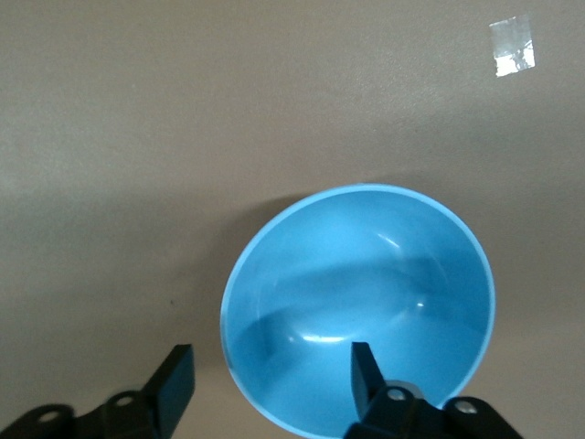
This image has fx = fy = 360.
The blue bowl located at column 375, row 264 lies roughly 0.085 m from the fingertips.
